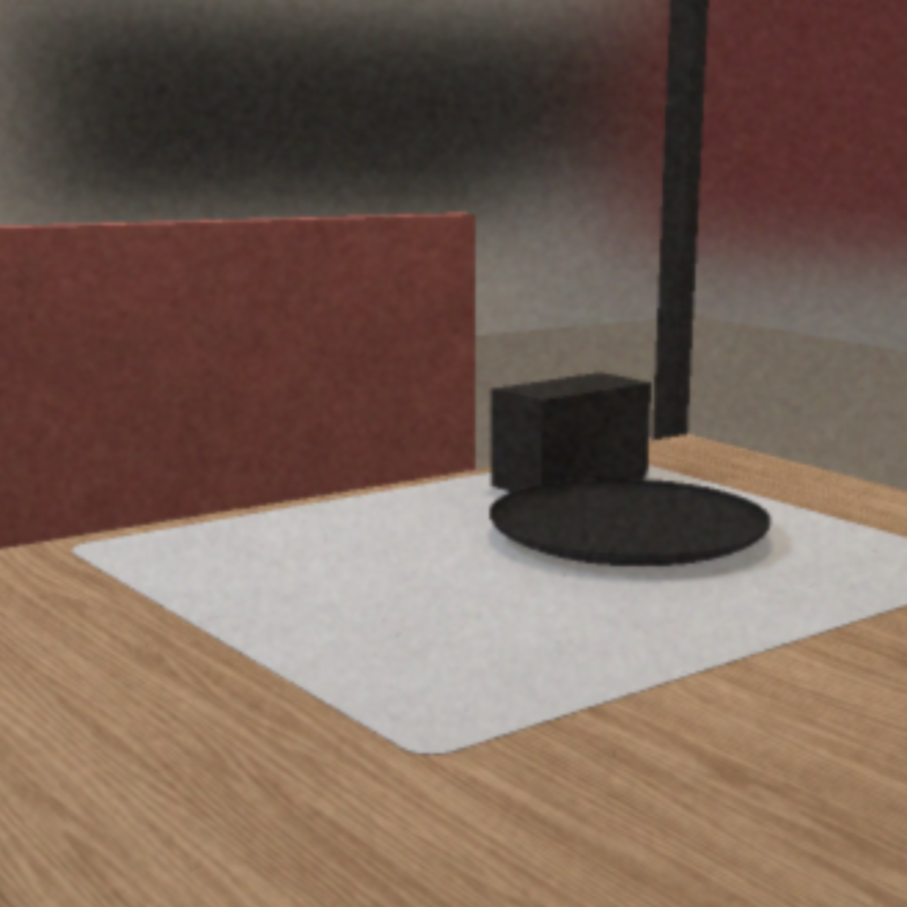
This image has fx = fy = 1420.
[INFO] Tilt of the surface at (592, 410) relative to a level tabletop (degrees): 90
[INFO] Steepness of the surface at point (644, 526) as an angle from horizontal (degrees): 0
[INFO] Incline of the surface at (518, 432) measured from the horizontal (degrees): 90
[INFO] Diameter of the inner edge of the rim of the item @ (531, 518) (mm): 172
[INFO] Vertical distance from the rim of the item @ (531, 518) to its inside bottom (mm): 11
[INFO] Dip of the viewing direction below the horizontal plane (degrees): 13
